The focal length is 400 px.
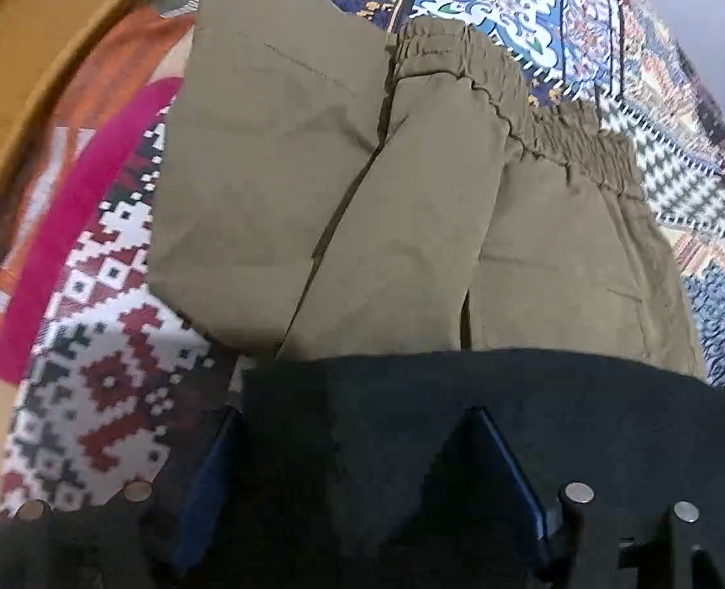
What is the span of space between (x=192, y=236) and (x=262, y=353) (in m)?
0.044

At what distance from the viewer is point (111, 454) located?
107 millimetres

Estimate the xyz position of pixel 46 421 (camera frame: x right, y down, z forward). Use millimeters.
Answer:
(-106, 41, 97)

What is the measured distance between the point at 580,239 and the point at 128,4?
1.203 feet

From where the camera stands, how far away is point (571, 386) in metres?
0.122

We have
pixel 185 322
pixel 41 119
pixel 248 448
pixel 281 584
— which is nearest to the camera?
pixel 281 584

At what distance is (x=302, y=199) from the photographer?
0.404 feet

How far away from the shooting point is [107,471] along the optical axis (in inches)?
4.11

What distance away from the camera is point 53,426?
0.098 m

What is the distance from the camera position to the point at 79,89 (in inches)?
7.94

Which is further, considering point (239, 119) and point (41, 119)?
point (41, 119)

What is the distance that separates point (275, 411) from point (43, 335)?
0.287ft

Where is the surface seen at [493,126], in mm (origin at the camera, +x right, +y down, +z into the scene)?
(52, -68, 145)

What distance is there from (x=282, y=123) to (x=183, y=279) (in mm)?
62

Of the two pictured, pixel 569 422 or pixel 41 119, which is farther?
pixel 41 119

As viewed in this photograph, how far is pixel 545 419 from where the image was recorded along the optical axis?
4.45 inches

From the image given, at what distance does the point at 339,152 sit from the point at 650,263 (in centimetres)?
18.7

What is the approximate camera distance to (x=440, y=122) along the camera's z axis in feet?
0.441

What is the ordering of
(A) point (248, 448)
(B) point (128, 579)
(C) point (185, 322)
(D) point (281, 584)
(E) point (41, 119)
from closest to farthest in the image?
(B) point (128, 579), (D) point (281, 584), (A) point (248, 448), (C) point (185, 322), (E) point (41, 119)

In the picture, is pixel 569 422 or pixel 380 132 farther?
pixel 380 132

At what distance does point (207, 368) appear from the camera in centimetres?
13.5

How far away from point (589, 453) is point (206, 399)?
0.133m

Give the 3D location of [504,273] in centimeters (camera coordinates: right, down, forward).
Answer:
(5.2, -0.8, 14.1)
